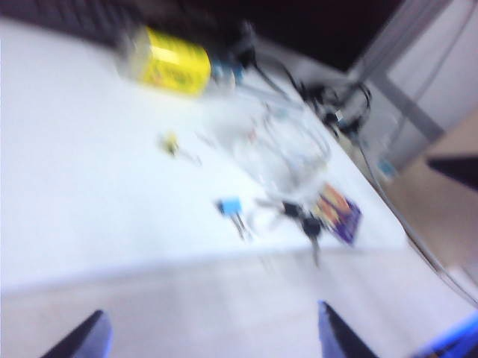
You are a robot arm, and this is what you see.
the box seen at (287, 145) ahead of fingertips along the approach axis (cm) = 30.8
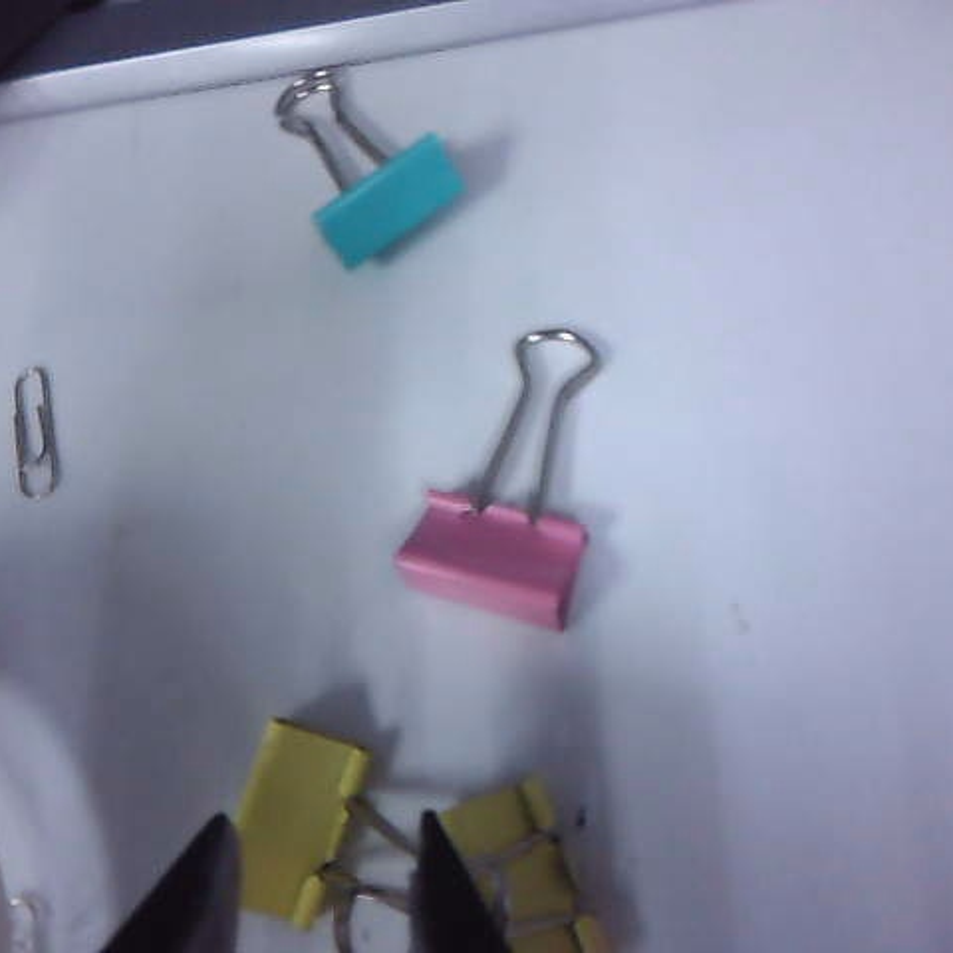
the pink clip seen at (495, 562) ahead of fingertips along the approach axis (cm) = 4.6
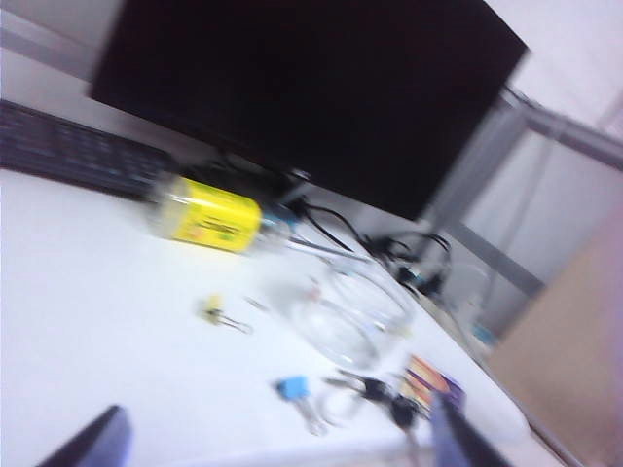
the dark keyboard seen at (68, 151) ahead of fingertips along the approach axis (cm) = 36.4
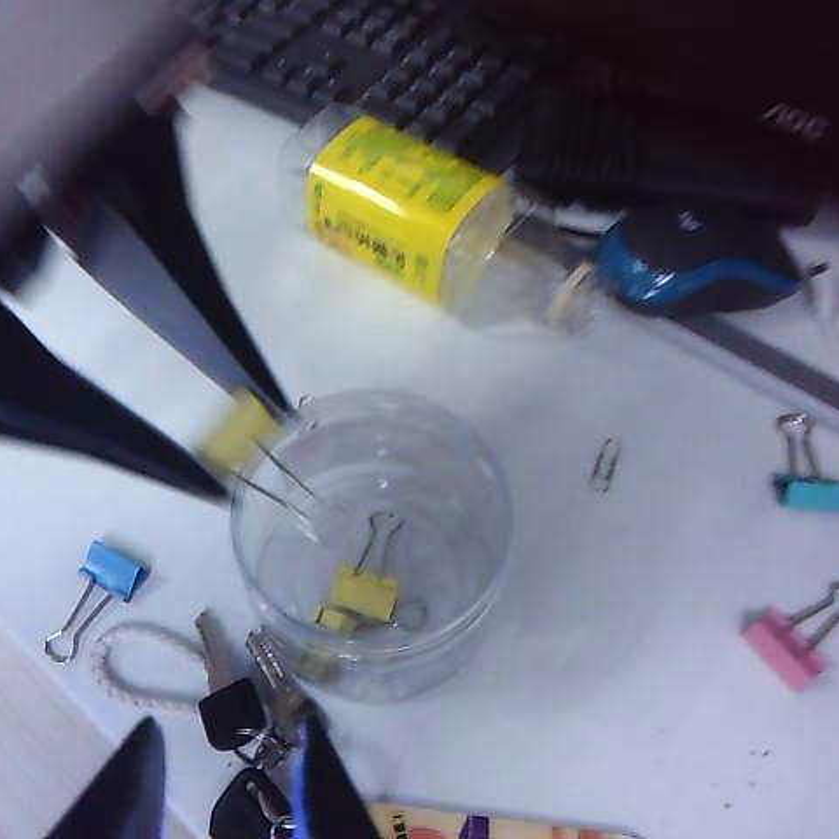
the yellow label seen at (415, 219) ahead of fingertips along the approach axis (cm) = 29.7
